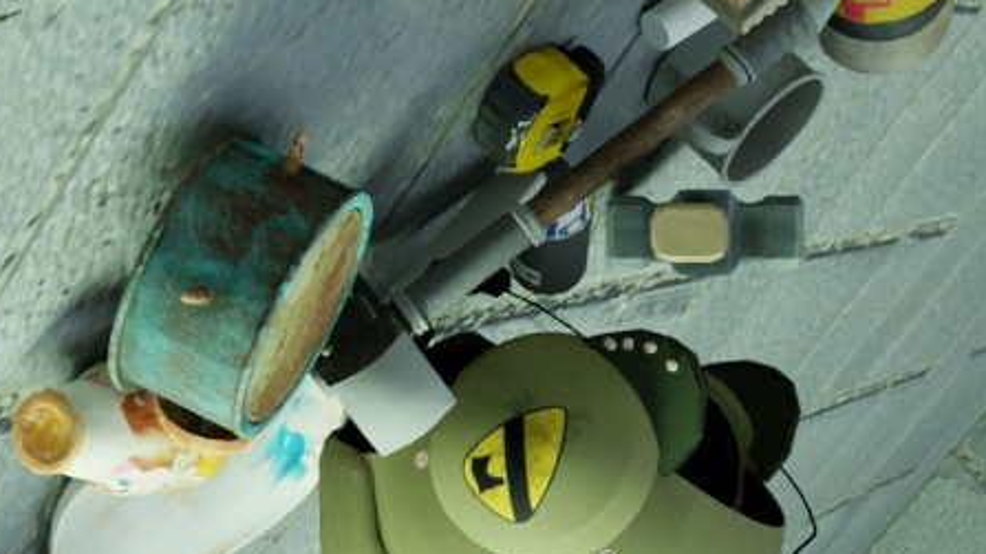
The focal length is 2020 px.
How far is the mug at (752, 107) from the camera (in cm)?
114.4
